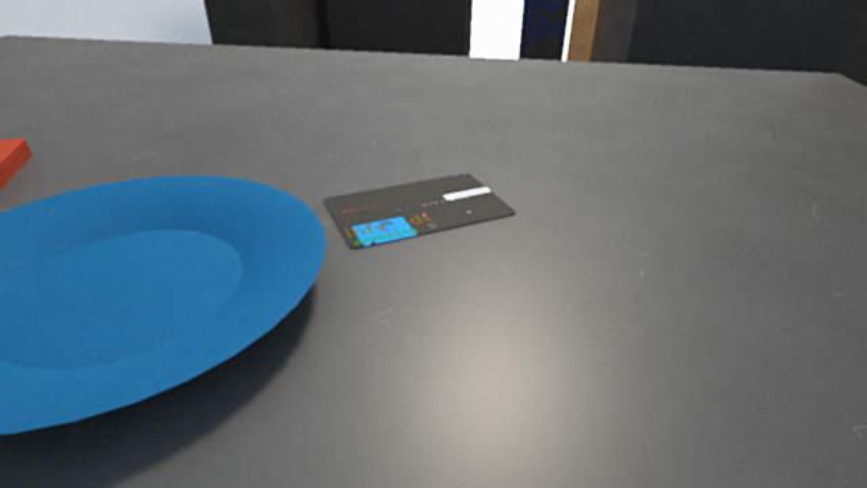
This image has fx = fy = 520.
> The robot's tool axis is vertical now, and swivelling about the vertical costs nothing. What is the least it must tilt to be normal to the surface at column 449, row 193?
About 0°.
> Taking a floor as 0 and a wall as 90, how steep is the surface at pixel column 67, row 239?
About 27°.
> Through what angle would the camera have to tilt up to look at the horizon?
About 32°.
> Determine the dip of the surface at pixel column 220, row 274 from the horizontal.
About 0°.
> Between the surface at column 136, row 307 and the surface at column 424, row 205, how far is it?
About 13.6 centimeters.
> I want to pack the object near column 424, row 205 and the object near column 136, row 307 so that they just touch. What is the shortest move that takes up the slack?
About 1.9 centimeters.
